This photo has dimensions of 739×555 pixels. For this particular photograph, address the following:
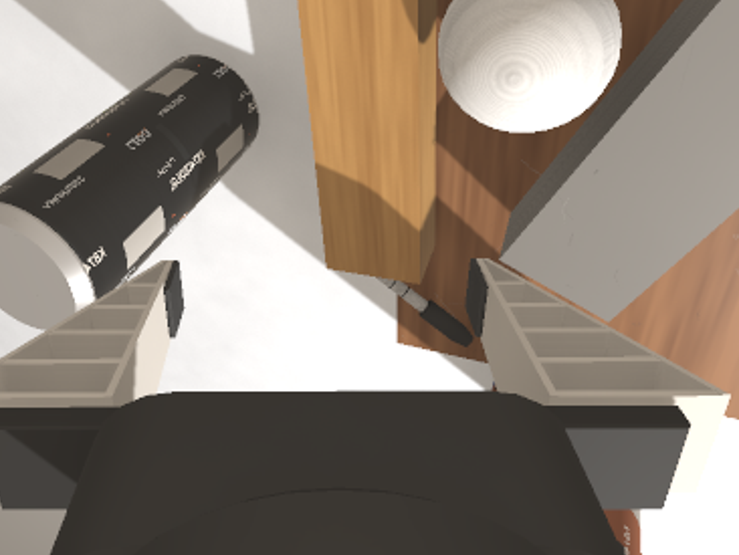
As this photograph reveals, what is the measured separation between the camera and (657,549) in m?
0.406

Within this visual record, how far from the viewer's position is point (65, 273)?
0.195 metres

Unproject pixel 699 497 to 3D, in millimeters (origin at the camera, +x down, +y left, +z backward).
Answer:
(110, -166, -368)

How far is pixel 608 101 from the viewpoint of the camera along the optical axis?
24.0cm

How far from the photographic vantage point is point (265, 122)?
299 millimetres

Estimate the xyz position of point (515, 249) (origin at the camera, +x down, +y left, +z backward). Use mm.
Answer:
(-12, -55, -262)

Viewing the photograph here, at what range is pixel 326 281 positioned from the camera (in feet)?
1.157

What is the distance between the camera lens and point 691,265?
0.284 meters

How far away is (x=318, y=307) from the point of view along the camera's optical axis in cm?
36.7

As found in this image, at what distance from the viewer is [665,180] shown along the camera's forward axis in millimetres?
227
